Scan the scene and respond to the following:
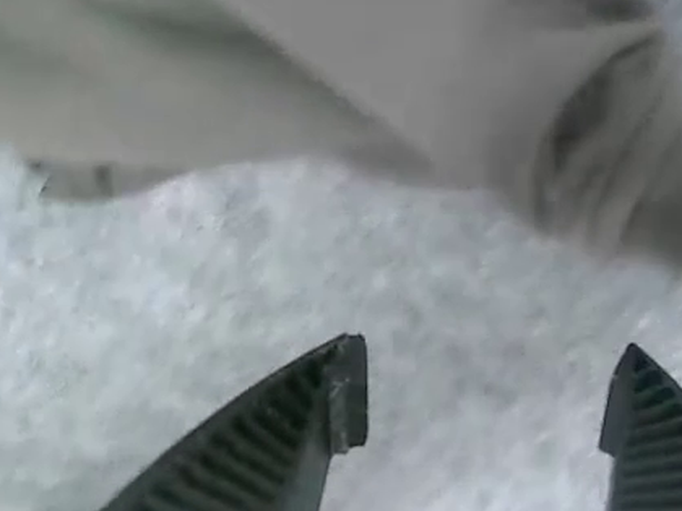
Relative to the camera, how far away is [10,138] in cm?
20.3

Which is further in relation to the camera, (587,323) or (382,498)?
(382,498)

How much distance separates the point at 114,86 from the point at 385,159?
0.071m

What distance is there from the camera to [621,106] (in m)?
0.185

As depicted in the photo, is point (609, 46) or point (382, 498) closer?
point (609, 46)

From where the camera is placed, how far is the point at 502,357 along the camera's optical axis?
224 millimetres

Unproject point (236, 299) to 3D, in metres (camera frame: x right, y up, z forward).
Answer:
(-0.031, -0.013, 0.223)

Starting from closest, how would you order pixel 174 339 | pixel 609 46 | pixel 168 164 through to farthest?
pixel 609 46
pixel 168 164
pixel 174 339

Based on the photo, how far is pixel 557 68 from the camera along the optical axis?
175 millimetres

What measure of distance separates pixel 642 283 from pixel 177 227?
0.445 ft

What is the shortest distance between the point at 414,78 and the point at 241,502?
0.117m

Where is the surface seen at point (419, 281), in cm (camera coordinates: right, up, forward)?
(2.3, -0.8, 21.5)

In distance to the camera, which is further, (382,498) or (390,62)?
(382,498)

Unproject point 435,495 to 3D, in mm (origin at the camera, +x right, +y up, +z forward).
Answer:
(32, -82, 249)

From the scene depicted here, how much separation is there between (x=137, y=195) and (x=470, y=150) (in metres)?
0.094

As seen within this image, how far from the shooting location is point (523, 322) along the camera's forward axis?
0.218 metres

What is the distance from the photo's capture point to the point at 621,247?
204 millimetres

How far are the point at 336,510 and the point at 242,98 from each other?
14.6 cm

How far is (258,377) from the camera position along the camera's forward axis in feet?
0.769

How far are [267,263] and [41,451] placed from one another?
0.343 ft

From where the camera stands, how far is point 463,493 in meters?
0.248

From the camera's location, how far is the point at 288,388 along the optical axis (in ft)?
0.378

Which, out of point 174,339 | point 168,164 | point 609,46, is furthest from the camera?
point 174,339
